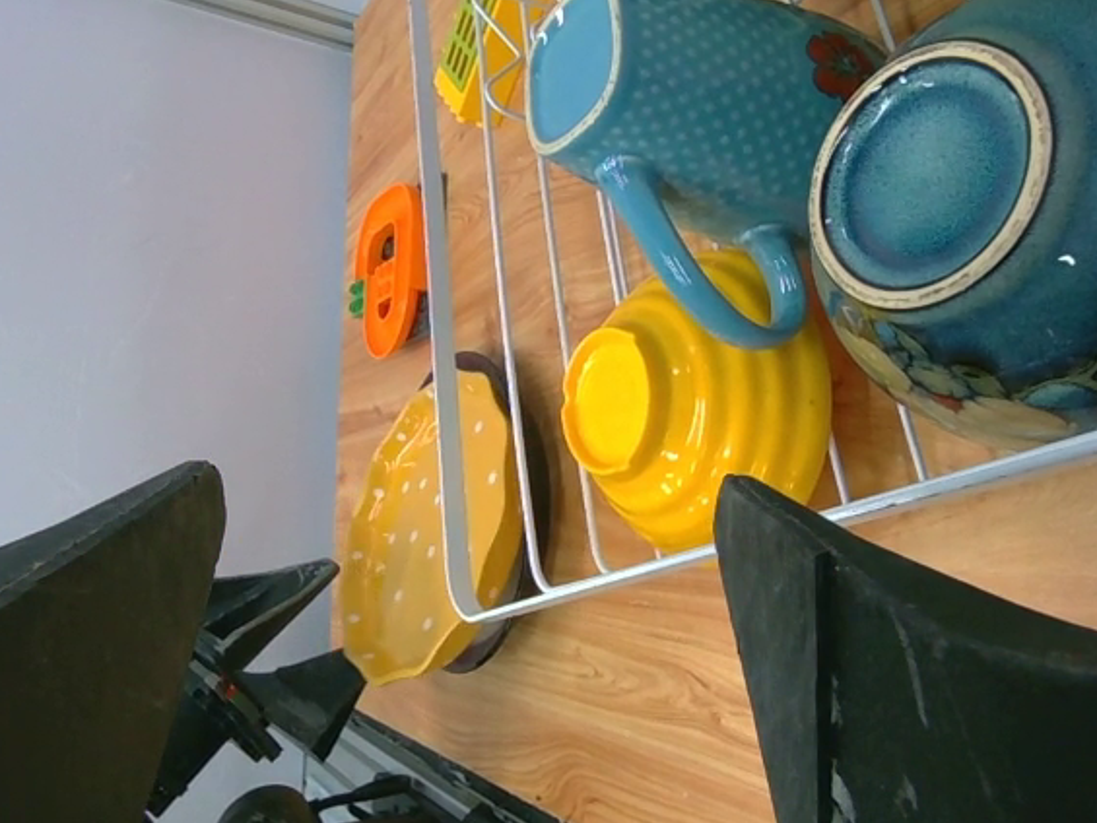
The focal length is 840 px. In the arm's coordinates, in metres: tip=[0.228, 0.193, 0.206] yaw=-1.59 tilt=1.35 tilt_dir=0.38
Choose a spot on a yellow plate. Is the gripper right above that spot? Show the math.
Yellow plate: pixel (406, 631)
Spot straight below the gripper: (1062, 517)
Offset right in the image ≈ -0.374 m
Offset up in the image ≈ -0.045 m
Image right, in the arm's axes = (cos(yaw), sin(yaw)) = (cos(-1.59), sin(-1.59)) = (-0.019, -1.000)
Image up, in the arm's axes = (-sin(yaw), cos(yaw)) = (1.000, -0.019)
Move = offset right · image right + offset up · image up = -0.374 · (-0.019, -1.000) + (-0.045) · (1.000, -0.019) = (-0.038, 0.375) m
New position = tip + move = (0.228, 0.193) + (-0.038, 0.375) = (0.190, 0.568) m
Distance to move = √((-0.038)² + 0.375²) = 0.377 m
Lined up (within 0.02 m)? 0.377 ≥ 0.02, so no
